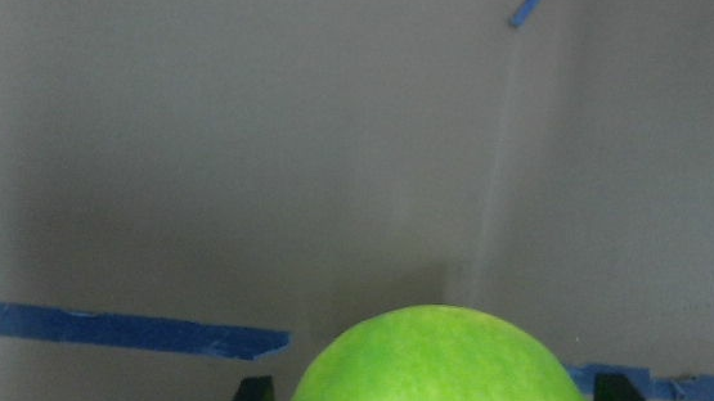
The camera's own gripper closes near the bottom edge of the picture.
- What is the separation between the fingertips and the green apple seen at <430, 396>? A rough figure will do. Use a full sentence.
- The green apple seen at <430, 396> lies roughly 3 cm from the fingertips.
